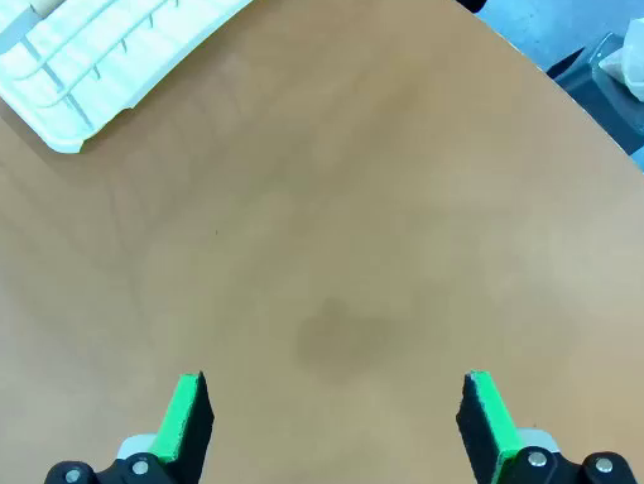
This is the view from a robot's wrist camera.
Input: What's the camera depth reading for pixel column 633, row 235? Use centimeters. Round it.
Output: 36 centimetres
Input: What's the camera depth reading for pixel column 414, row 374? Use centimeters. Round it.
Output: 31 centimetres
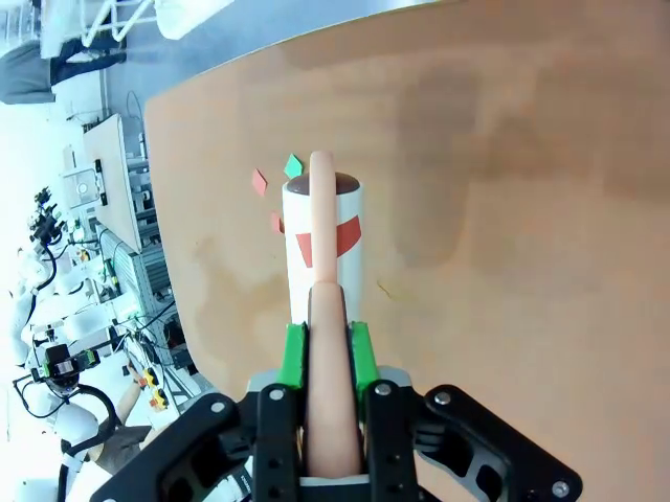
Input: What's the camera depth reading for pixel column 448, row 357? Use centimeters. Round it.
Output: 29 centimetres
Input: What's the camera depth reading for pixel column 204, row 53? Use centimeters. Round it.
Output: 202 centimetres
